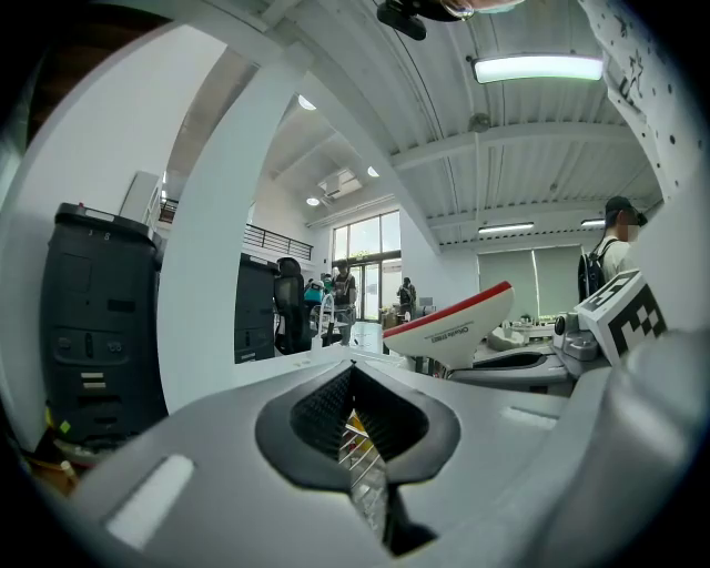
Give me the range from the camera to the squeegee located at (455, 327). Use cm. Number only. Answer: 15
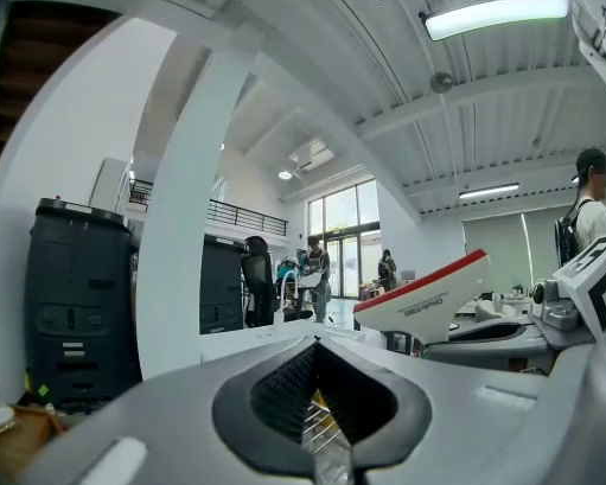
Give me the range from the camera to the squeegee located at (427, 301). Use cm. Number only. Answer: 14
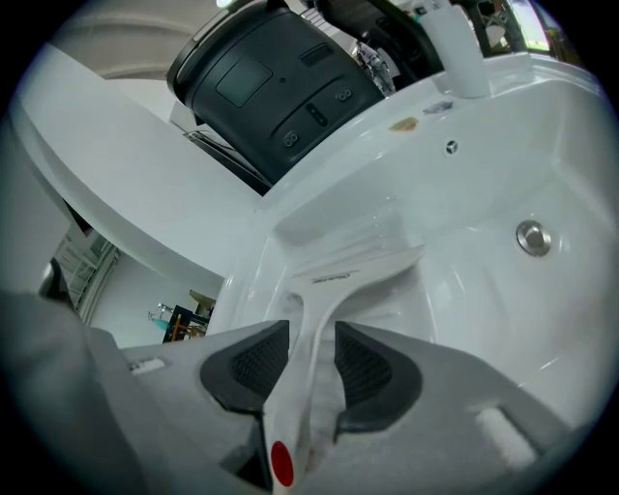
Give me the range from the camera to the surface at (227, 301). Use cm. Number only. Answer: 18
